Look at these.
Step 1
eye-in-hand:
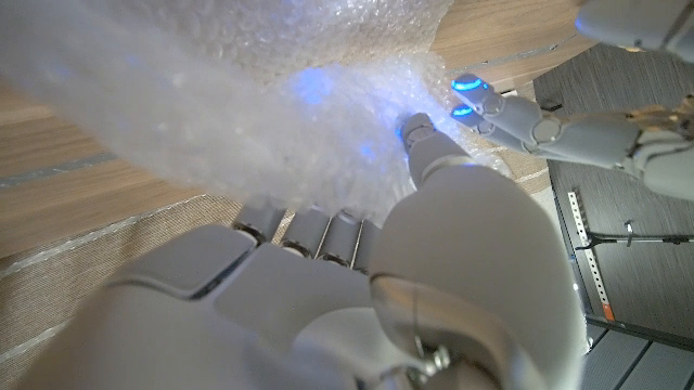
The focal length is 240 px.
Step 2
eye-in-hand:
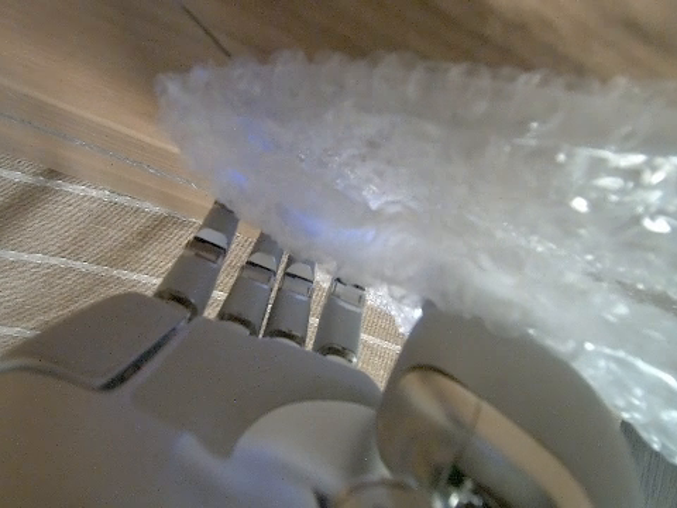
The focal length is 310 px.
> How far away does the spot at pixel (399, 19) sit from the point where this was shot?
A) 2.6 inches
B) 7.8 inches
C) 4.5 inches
A) 2.6 inches
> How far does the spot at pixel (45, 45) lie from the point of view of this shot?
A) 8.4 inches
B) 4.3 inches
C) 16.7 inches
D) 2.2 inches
B) 4.3 inches
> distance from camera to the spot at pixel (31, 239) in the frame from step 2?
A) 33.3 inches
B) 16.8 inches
B) 16.8 inches
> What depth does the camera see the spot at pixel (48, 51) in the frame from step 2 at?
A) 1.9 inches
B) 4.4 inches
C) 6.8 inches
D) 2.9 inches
B) 4.4 inches
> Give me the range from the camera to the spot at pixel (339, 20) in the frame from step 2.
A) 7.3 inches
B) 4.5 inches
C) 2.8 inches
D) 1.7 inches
C) 2.8 inches
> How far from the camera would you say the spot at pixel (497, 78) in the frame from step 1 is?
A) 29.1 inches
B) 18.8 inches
B) 18.8 inches
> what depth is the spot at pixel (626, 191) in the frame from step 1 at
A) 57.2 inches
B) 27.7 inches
A) 57.2 inches
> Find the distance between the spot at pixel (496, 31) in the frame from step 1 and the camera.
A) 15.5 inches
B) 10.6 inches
B) 10.6 inches
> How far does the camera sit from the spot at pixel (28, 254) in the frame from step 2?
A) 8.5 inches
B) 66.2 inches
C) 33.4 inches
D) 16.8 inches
D) 16.8 inches
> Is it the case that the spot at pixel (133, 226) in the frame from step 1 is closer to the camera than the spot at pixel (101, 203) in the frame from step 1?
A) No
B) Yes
A) No
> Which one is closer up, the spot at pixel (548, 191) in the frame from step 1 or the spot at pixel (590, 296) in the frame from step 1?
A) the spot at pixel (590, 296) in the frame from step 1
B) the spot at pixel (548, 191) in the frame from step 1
B) the spot at pixel (548, 191) in the frame from step 1
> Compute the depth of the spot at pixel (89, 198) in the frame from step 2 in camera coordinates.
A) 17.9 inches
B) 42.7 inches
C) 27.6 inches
A) 17.9 inches
